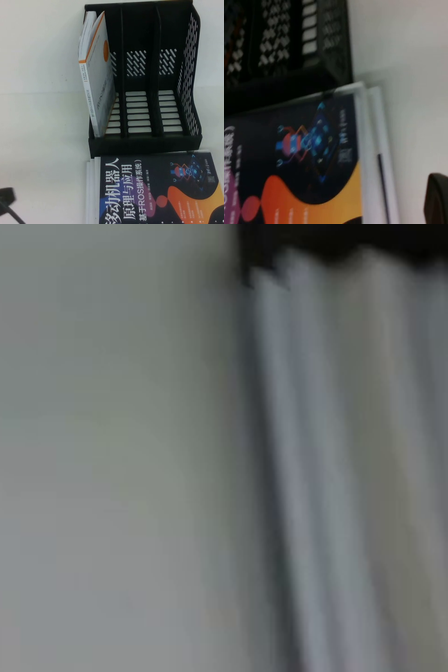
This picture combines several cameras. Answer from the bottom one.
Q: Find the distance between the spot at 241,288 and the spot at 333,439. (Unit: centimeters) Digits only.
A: 7.1
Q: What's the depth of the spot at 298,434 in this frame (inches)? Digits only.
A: 14.5
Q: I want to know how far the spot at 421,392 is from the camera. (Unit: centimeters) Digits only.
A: 36.4
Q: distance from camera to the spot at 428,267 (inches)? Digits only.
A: 15.3
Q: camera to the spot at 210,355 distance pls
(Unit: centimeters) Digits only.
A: 39.5
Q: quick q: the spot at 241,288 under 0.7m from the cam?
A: yes
